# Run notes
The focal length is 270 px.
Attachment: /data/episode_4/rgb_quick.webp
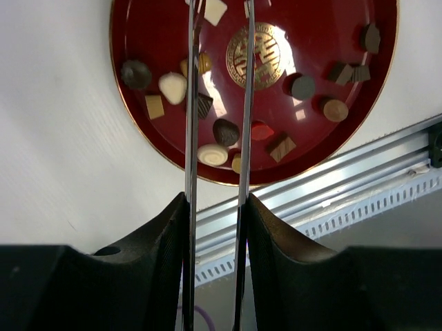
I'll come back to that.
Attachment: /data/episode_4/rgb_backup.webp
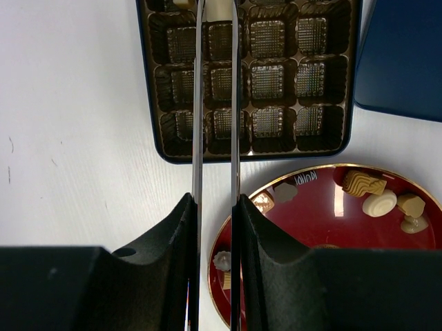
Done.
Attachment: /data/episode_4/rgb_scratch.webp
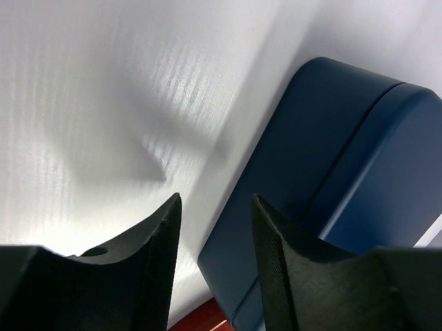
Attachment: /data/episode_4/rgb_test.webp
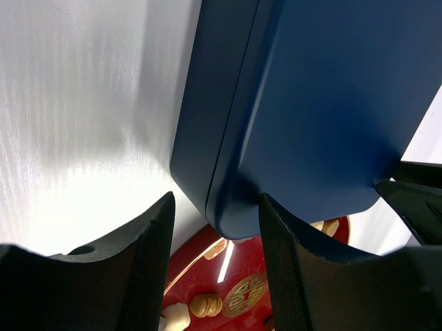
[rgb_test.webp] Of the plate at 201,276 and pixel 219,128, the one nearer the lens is pixel 219,128.
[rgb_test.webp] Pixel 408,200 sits 21 centimetres from the camera.
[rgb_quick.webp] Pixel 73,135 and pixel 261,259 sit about 30 centimetres from each other.
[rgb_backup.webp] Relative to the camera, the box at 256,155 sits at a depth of 26 centimetres.
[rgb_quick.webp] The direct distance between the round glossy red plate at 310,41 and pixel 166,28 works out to 16 centimetres.
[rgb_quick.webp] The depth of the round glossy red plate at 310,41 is 30 centimetres.
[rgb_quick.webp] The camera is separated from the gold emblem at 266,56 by 30 centimetres.
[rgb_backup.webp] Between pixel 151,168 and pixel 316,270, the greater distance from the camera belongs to pixel 151,168.
